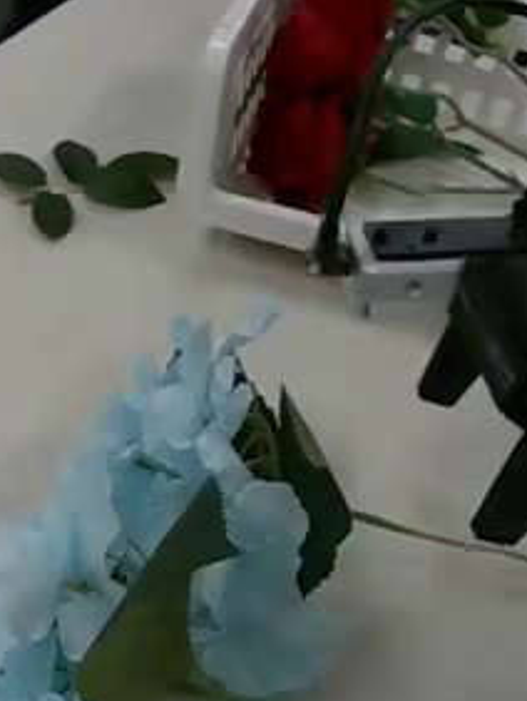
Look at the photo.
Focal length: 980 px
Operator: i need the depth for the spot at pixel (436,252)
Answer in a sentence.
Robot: In this image, the depth of the spot at pixel (436,252) is roughly 0.399 m.
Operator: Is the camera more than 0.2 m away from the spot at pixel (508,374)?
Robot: yes
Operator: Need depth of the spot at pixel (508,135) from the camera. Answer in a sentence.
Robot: The spot at pixel (508,135) sits 0.839 m from the camera.
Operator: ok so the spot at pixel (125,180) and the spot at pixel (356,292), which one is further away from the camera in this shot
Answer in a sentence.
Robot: Between the spot at pixel (125,180) and the spot at pixel (356,292), the one lying at greater depth is the spot at pixel (125,180).
